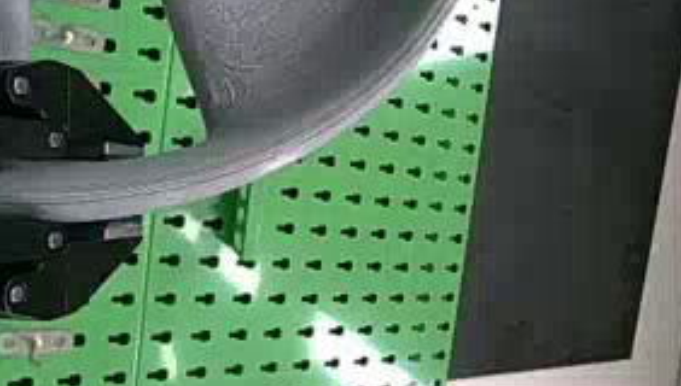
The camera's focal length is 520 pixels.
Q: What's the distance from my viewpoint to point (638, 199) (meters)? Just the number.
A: 1.158
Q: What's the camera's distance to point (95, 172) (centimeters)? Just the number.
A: 12.1
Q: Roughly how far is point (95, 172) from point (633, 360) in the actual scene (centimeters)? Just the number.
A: 143.6
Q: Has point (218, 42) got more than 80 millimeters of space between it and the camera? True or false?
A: True
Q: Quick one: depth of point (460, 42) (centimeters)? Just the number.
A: 81.5
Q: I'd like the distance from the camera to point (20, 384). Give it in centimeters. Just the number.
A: 61.1
